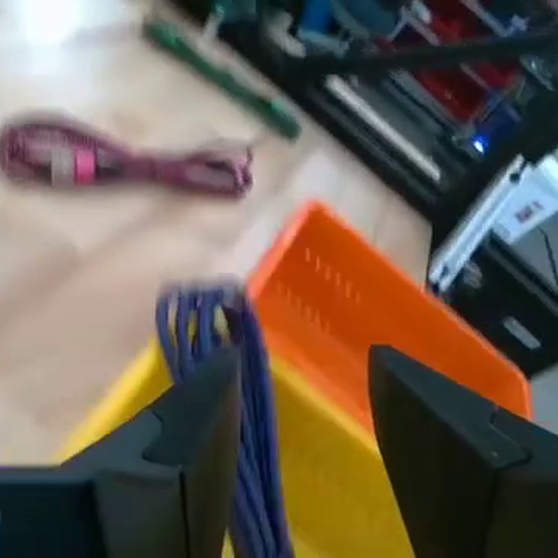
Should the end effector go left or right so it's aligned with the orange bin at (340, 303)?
It's right for the orange bin at (340, 303).
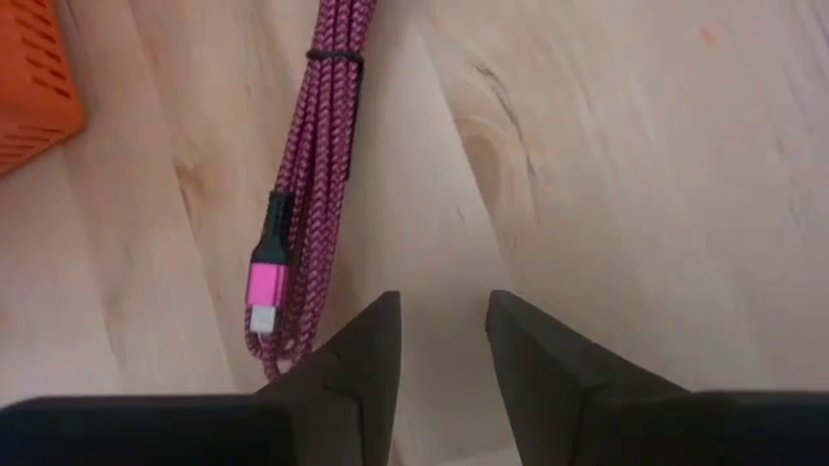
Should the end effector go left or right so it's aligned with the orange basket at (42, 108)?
It's left for the orange basket at (42, 108).
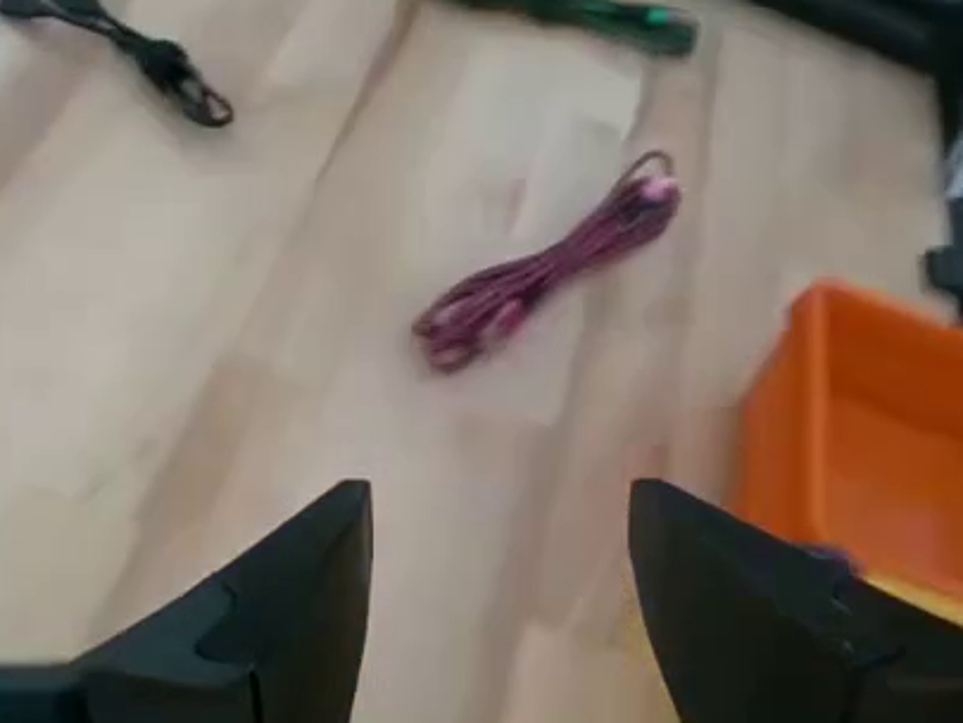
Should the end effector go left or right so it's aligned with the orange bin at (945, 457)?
It's right for the orange bin at (945, 457).
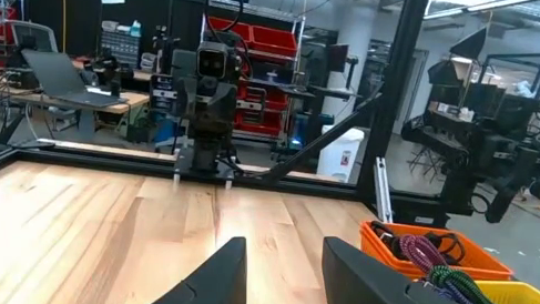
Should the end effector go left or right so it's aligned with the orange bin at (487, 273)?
It's right for the orange bin at (487, 273).
